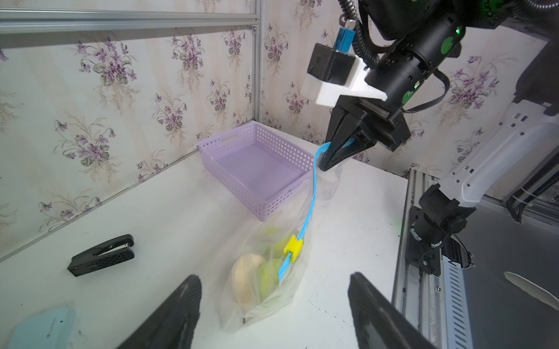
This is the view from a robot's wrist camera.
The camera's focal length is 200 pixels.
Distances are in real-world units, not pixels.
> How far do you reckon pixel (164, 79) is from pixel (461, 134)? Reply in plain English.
I get 96.5 centimetres.
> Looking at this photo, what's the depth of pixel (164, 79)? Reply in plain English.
60.0 centimetres.
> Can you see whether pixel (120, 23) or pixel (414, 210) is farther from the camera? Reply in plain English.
That's pixel (414, 210).
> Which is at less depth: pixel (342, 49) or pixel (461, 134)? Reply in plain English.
Pixel (342, 49) is closer to the camera.
